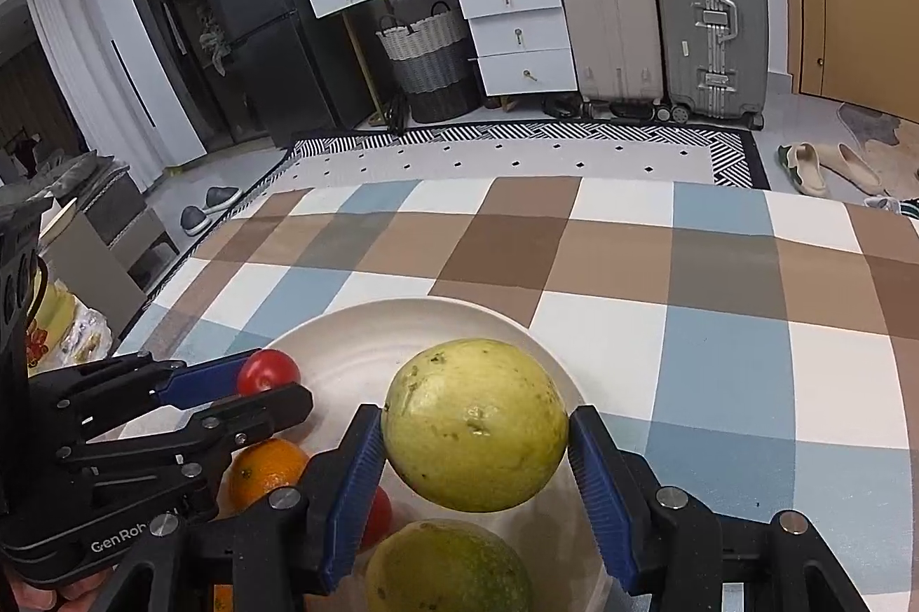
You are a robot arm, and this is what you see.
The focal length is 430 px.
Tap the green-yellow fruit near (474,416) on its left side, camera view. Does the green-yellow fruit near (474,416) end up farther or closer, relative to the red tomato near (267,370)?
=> Farther.
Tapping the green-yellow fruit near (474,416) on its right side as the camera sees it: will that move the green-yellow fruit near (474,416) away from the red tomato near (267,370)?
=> No.
